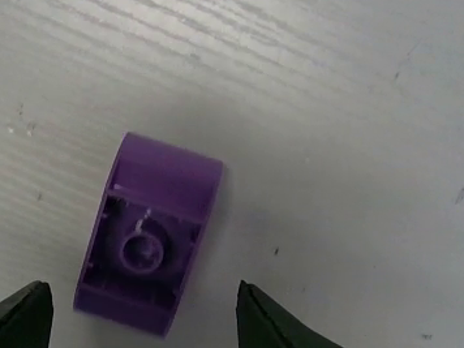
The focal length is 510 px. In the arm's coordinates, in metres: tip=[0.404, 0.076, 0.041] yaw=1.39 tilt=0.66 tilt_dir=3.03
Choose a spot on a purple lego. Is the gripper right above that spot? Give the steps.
Purple lego: pixel (159, 192)
Where the gripper would land: (144, 289)
Offset right in the image ≈ 0.005 m
Offset up in the image ≈ 0.030 m
Image right, in the arm's axes = (cos(yaw), sin(yaw)) = (cos(1.39), sin(1.39)) = (0.180, 0.984)
Image up, in the arm's axes = (-sin(yaw), cos(yaw)) = (-0.984, 0.180)
Move = offset right · image right + offset up · image up = 0.005 · (0.180, 0.984) + 0.030 · (-0.984, 0.180) = (-0.029, 0.010) m
New position = tip + move = (0.404, 0.076) + (-0.029, 0.010) = (0.375, 0.086) m
Distance to move = √((-0.029)² + 0.010²) = 0.031 m
Lined up (within 0.02 m)? 0.031 ≥ 0.02, so no
